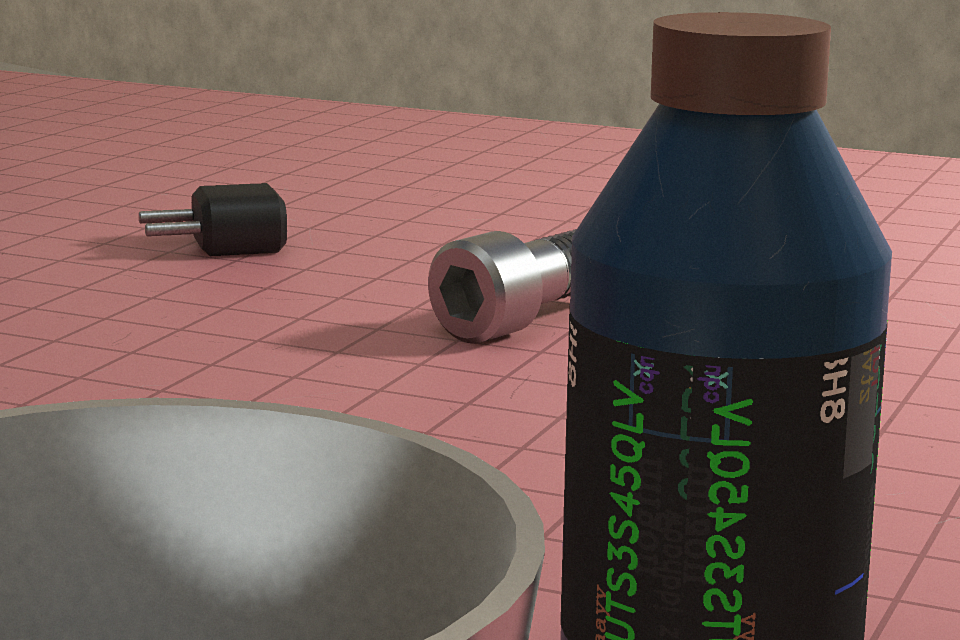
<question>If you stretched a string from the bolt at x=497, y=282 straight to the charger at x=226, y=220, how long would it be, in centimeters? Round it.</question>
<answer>14 cm.</answer>
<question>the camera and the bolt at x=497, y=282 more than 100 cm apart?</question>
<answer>Nope.</answer>
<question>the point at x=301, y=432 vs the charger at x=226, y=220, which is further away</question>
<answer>The charger at x=226, y=220.</answer>
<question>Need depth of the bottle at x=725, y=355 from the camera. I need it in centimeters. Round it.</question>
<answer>33 cm.</answer>
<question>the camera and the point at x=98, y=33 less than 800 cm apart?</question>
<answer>Yep.</answer>
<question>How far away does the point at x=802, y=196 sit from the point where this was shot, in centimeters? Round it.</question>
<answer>33 cm.</answer>
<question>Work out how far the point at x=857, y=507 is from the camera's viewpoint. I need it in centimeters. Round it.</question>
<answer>35 cm.</answer>
